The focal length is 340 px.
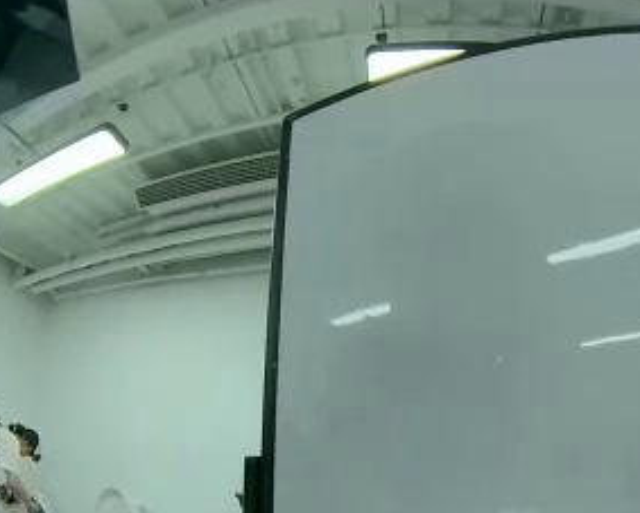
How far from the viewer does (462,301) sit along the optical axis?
13.02 inches

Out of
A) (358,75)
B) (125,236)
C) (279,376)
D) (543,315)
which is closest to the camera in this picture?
(543,315)

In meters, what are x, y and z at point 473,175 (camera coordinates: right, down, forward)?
(0.176, -0.101, 0.392)

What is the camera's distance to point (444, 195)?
1.306 ft

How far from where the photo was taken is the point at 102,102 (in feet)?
5.844

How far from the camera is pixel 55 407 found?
2668mm

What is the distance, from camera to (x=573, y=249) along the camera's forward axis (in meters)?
0.300

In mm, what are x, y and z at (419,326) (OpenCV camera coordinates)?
(103, 69, 340)

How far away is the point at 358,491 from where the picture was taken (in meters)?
0.284

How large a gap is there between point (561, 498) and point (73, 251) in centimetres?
373.9

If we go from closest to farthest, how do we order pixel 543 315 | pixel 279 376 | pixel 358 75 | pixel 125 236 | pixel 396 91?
pixel 543 315 → pixel 279 376 → pixel 396 91 → pixel 358 75 → pixel 125 236

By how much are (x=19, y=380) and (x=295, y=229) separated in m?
3.937

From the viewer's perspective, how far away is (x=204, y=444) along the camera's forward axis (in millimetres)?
2228

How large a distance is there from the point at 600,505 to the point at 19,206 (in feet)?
11.737

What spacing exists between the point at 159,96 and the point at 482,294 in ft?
6.575

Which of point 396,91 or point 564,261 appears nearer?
point 564,261

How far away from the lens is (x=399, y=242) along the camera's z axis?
0.399 m

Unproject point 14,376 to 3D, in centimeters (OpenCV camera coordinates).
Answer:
(-314.9, 99.3, 264.5)

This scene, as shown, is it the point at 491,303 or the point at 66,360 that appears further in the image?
the point at 66,360

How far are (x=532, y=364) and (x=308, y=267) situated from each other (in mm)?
283

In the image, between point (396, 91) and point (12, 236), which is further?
point (12, 236)

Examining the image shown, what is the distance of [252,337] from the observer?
8.281 ft

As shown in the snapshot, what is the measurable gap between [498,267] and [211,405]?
2522 mm
